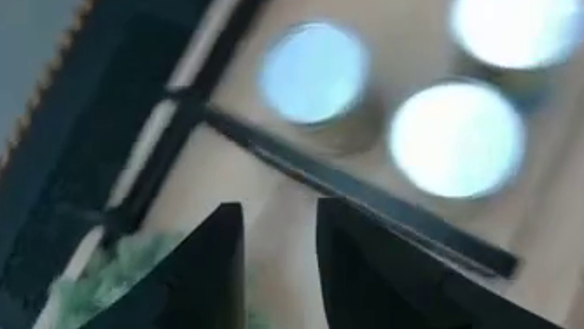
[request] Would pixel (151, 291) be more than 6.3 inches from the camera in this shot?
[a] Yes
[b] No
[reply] [b] No
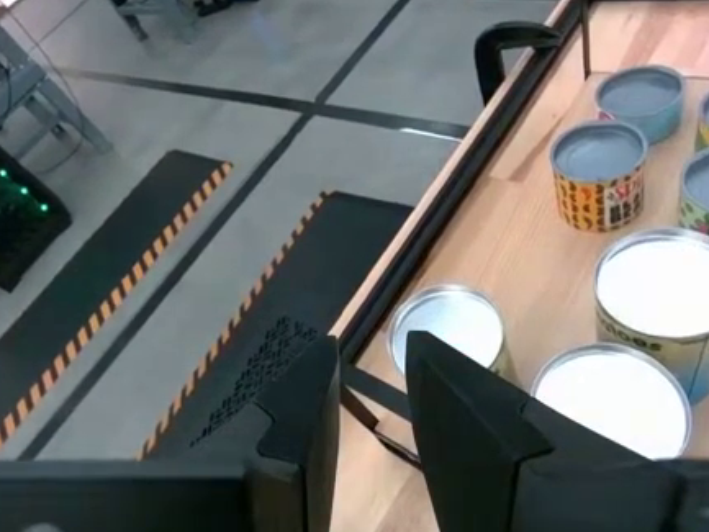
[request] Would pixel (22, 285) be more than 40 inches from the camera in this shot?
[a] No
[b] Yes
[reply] [b] Yes
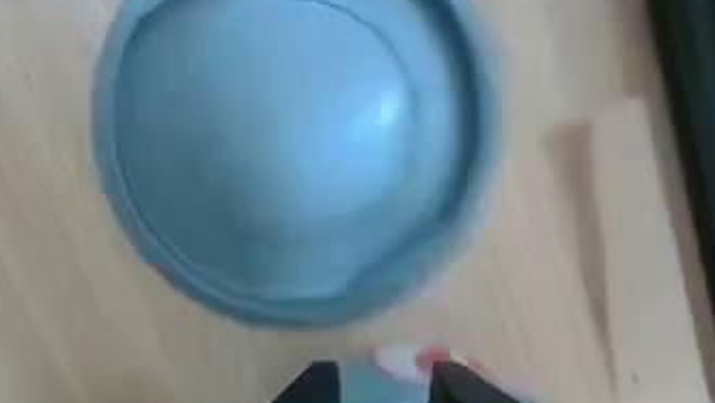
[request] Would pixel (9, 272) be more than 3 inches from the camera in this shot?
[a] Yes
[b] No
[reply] [a] Yes
